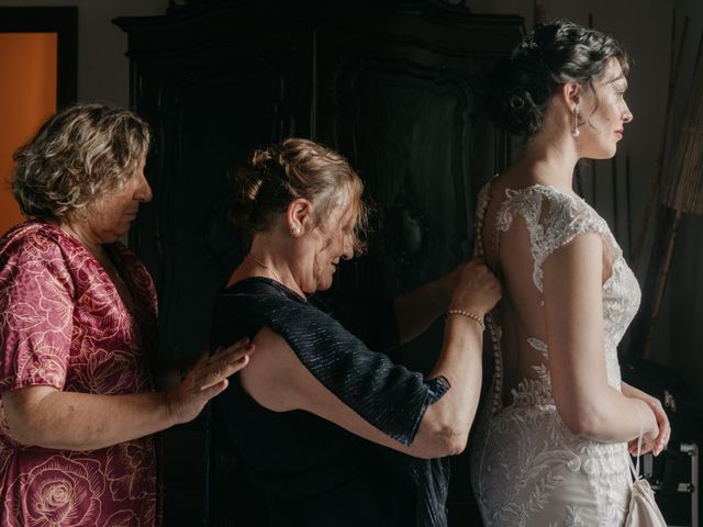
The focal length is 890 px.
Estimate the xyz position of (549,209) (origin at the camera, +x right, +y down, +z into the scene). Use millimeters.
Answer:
(346, -95, 1553)

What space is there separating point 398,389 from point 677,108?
235 cm

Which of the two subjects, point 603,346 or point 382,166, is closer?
point 603,346

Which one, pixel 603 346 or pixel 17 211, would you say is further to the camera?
pixel 17 211

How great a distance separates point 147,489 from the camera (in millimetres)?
1701

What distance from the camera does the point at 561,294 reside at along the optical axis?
1461 millimetres

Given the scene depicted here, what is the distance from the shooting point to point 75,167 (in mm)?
1608

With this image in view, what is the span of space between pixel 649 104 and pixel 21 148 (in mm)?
2458

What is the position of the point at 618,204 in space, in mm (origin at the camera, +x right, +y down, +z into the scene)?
(1013, -223, 3371)

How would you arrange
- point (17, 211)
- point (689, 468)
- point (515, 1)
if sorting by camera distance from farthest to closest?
point (17, 211) > point (515, 1) > point (689, 468)

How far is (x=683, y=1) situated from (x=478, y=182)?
1.19m

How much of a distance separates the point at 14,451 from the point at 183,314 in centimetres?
133

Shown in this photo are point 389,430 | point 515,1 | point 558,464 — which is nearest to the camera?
point 389,430

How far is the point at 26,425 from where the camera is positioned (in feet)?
4.80

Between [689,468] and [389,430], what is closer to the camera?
[389,430]

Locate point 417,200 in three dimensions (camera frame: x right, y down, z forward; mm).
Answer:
(206, -195, 2752)

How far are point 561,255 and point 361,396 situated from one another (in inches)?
16.8

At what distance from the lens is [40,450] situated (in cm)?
158

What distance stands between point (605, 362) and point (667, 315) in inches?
77.3

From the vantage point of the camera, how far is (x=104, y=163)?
5.40 ft

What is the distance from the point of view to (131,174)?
5.56 ft

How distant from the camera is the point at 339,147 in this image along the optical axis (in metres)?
2.74

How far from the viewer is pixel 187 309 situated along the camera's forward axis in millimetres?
2900
